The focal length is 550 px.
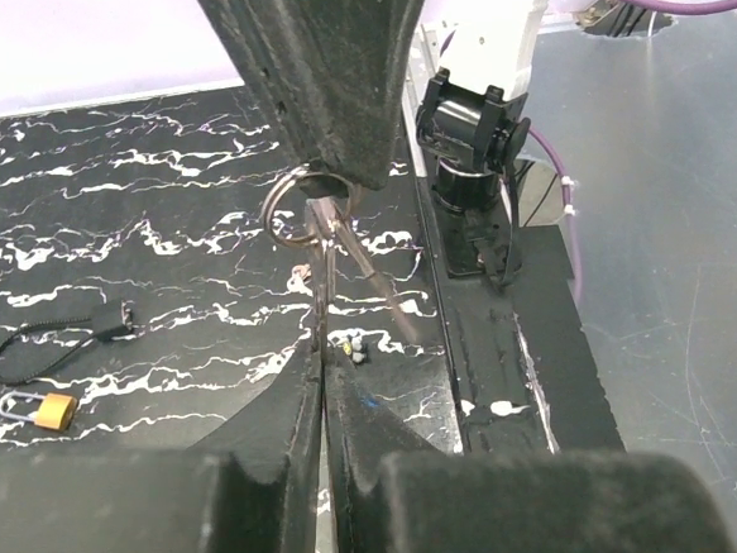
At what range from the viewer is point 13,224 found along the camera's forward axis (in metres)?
0.586

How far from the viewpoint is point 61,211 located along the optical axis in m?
0.592

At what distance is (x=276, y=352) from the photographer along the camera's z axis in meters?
0.491

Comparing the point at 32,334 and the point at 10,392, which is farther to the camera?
the point at 32,334

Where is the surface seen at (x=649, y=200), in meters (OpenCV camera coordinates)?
(0.281, -0.076, 0.569)

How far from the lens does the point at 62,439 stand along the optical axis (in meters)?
0.452

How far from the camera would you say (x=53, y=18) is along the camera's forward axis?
0.644 meters

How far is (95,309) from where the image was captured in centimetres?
51.3

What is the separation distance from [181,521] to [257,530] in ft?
0.058

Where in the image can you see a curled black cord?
(49, 346)

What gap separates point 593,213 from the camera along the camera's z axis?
564 mm

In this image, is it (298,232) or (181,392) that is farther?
(298,232)

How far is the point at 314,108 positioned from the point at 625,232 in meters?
0.529

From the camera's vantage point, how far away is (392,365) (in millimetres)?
482

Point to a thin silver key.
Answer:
(321, 266)

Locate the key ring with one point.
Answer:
(269, 215)

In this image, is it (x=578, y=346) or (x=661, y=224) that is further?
(x=661, y=224)

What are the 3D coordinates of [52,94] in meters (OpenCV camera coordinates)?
(-0.423, -0.244, 0.704)

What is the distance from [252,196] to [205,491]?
1.906ft

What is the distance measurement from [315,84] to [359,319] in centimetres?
42.7
